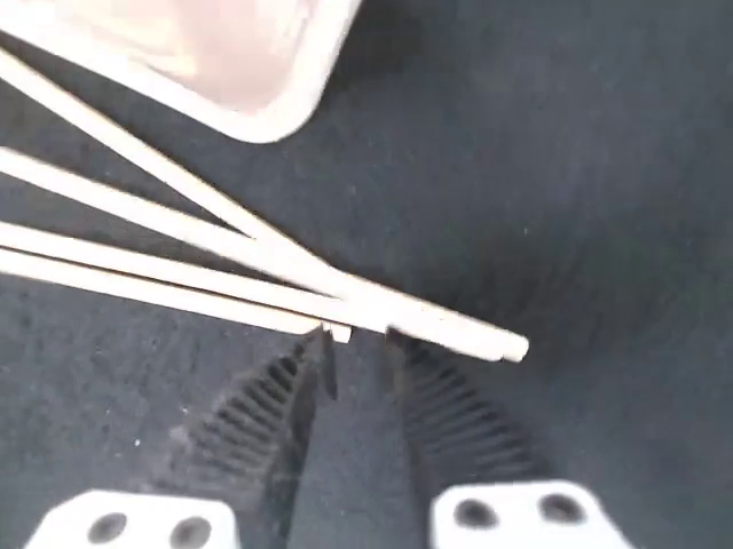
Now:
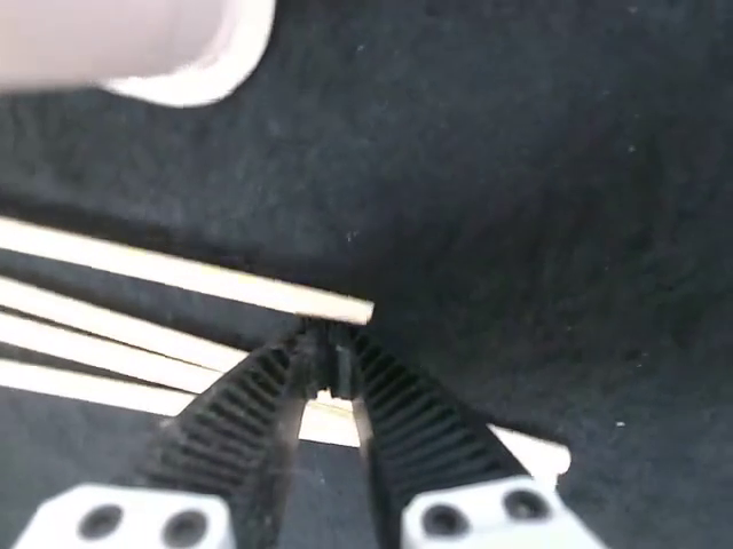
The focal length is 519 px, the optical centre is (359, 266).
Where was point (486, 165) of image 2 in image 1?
[432, 219]
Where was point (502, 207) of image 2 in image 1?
[437, 250]
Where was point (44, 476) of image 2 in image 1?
[19, 401]
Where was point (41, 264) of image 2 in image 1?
[91, 220]
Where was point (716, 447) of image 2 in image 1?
[560, 464]
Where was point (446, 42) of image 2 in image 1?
[420, 137]
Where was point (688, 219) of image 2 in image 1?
[554, 284]
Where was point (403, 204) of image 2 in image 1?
[372, 233]
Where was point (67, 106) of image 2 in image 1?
[156, 113]
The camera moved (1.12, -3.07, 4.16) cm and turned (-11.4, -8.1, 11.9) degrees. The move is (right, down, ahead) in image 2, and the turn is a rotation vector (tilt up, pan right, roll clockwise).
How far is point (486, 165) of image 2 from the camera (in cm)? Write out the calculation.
Same point in image 1: (432, 219)
Lens distortion: small
Without the rotation = (432, 219) rotated by (11.4, 8.1, -11.9) degrees = (490, 86)
Disparity in y = 86 - 165 = -79 px
Pixels from centre = 86 - 266 = -180 px
Depth = (focal length * move down - pixels from centre * move ahead) / disparity = (519 * (-3.07) - (-180) * 4.16) / (-79) = (-1593.33 - (-748.8)) / (-79) = -844.53 / (-79) = 10.7 cm
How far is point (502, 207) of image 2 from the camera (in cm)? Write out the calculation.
Same point in image 1: (437, 250)
Lens distortion: small
Without the rotation = (437, 250) rotated by (11.4, 8.1, -11.9) degrees = (501, 118)
Disparity in y = 118 - 207 = -89 px
Pixels from centre = 118 - 266 = -148 px
Depth = (focal length * move down - pixels from centre * move ahead) / disparity = (519 * (-3.07) - (-148) * 4.16) / (-89) = (-1593.33 - (-615.68)) / (-89) = -977.65 / (-89) = 11.0 cm
